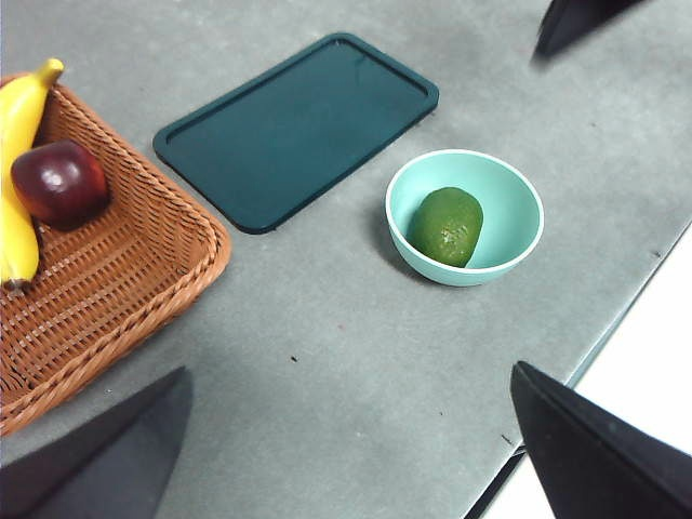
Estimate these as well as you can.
### If a divider were set up midway between the avocado and the dark round fruit at pixel (58, 183), which compartment would the avocado end up in, from the camera's view: right or left?
Right.

### Would pushing the banana toward the avocado send it rightward in this image?
Yes.

### Which would less easily pass through a narrow gap, the flat dark tray at pixel (296, 128) or the avocado?
The flat dark tray.

### Where would you grab the banana, its left or right side, to pull it out toward the nearest side edge of the image?
Left.

